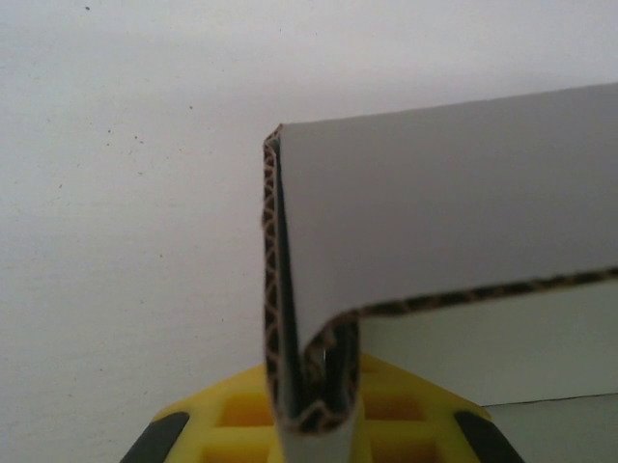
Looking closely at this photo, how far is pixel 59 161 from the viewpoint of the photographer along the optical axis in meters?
0.137

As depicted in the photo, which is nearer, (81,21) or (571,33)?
(81,21)

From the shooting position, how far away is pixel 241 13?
0.191 metres

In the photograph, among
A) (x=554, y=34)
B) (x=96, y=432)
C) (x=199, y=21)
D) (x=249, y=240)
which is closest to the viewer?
(x=96, y=432)

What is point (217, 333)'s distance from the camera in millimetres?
130

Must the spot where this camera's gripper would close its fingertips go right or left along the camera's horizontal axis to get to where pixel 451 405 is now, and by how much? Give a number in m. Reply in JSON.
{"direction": "right", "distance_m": 0.023}

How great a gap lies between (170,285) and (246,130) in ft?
0.244

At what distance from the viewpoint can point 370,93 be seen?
195mm

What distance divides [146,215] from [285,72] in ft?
0.320

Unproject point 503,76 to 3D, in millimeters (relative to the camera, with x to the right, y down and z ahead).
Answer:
(123, -97, 234)

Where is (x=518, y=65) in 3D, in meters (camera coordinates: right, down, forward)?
(0.138, -0.108, 0.244)

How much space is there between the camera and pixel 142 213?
0.138 m

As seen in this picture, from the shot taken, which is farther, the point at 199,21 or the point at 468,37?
the point at 468,37

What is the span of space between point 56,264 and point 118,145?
0.050 metres

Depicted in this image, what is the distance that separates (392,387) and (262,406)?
25 millimetres

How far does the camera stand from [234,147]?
160 millimetres

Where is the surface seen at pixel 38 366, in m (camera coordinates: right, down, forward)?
(-0.080, 0.040, 0.112)

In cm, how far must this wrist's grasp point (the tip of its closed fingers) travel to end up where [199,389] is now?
4.9

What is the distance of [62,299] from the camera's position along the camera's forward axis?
12.0cm

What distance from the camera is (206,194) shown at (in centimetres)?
14.8

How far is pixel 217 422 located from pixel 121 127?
0.127 m

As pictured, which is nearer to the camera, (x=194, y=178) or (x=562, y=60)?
(x=194, y=178)

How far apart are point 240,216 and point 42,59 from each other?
0.102 meters

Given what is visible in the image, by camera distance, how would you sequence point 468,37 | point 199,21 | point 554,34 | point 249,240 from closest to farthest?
point 249,240 < point 199,21 < point 468,37 < point 554,34

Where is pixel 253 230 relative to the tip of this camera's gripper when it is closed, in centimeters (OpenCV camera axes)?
(-2.2, -3.5, 5.5)

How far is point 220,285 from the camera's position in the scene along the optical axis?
13.6 cm

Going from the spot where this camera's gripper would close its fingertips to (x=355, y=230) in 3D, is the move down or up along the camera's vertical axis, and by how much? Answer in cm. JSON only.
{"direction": "up", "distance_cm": 3.5}
